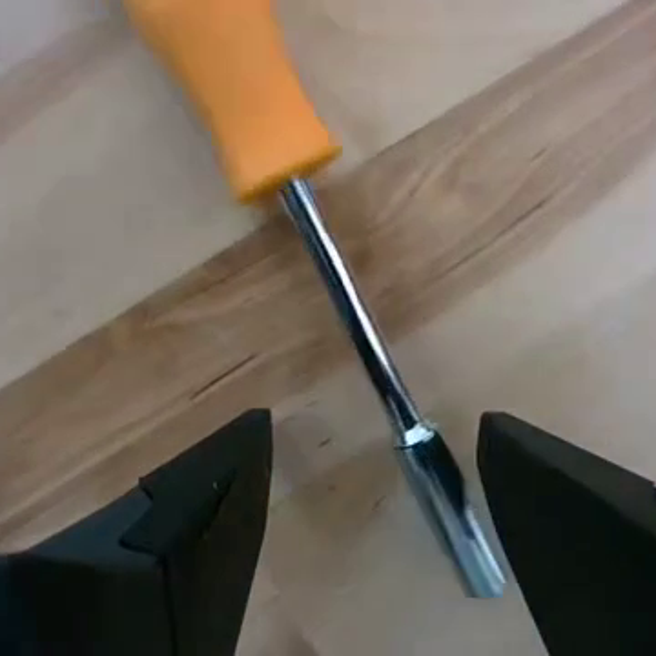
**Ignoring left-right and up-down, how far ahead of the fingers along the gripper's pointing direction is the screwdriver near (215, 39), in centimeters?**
0.5

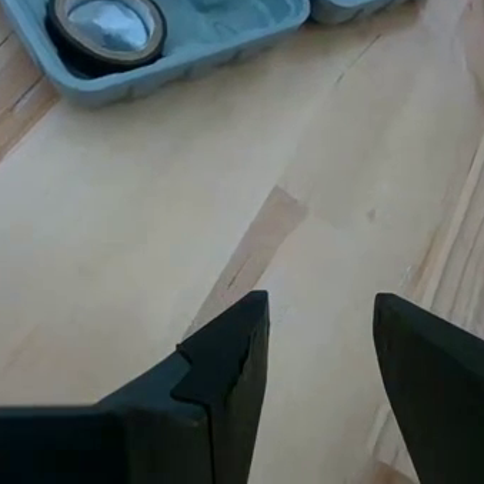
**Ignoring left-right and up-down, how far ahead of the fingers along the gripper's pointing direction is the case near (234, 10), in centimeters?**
13.1

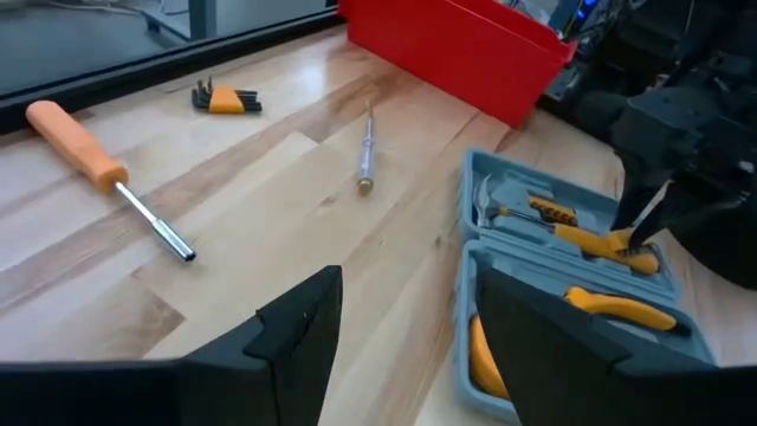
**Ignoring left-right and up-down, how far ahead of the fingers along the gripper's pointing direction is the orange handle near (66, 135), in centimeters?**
16.5

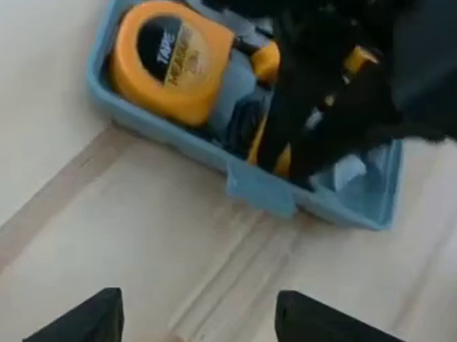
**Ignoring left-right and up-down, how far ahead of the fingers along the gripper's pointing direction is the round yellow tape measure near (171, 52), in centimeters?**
14.3

